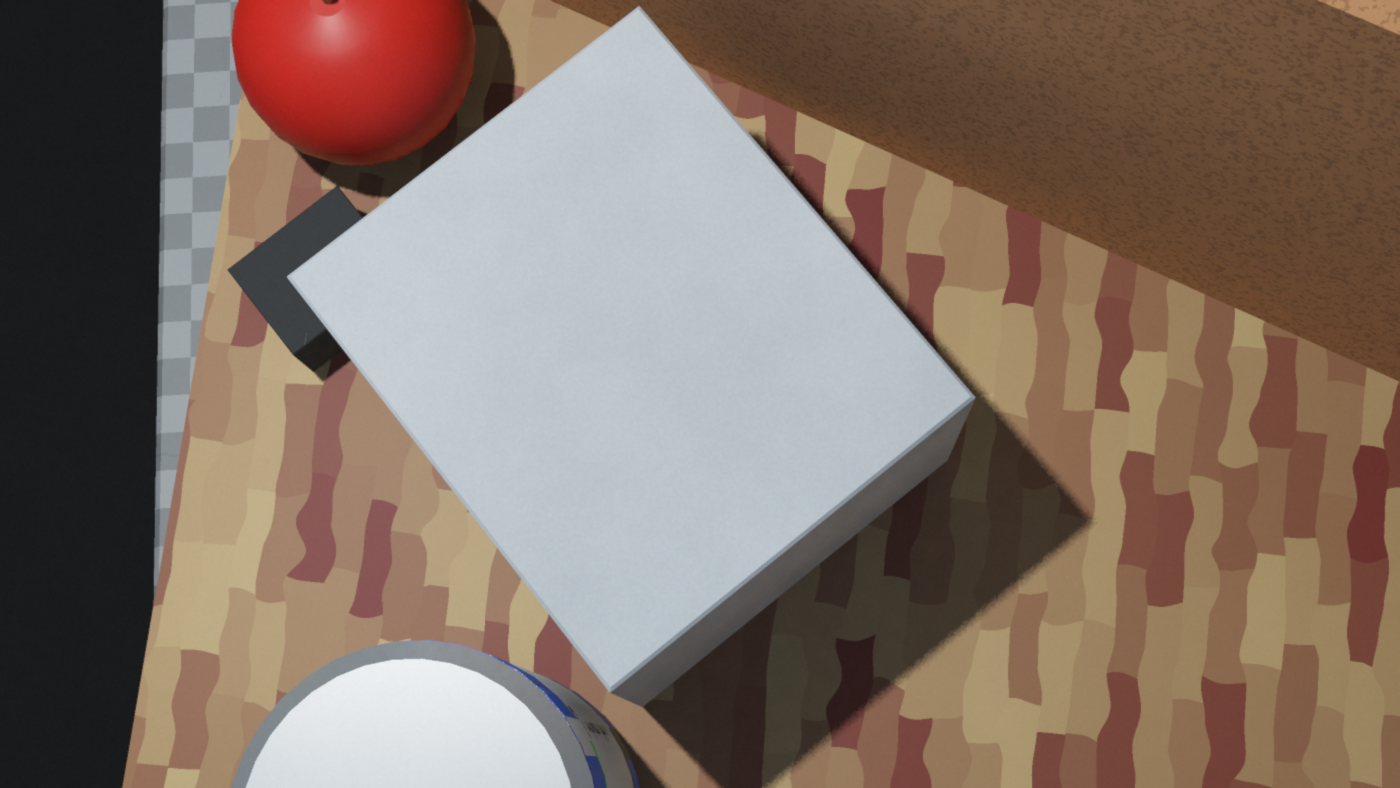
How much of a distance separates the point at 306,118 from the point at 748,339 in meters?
0.135

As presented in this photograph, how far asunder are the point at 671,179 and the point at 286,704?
140 mm

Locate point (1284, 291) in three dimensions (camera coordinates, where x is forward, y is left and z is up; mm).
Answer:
(456, -144, 25)

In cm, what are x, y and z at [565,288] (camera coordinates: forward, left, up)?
(40.9, 3.0, 2.3)

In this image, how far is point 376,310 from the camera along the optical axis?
0.410 meters

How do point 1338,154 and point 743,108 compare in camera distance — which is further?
point 743,108

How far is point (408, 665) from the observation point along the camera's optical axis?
0.366 meters

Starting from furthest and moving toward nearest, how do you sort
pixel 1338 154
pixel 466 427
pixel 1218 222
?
pixel 1218 222 → pixel 466 427 → pixel 1338 154

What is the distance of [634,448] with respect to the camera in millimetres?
401

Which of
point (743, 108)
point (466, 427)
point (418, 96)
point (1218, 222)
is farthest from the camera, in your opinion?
point (743, 108)

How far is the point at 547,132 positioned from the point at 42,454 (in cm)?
90.5

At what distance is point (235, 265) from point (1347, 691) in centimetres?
30.1

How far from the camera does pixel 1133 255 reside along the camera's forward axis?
1.583 ft

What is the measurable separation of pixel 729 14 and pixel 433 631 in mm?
173

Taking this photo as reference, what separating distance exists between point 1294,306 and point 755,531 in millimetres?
160

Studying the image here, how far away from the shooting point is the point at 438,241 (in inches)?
16.24

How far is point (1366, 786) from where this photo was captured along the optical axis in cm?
45.7

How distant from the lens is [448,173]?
41.6 centimetres

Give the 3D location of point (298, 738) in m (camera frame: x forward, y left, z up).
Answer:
(0.364, 0.079, -0.068)

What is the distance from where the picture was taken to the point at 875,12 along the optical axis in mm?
414

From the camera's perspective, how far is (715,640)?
455mm

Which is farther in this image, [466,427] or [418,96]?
[418,96]
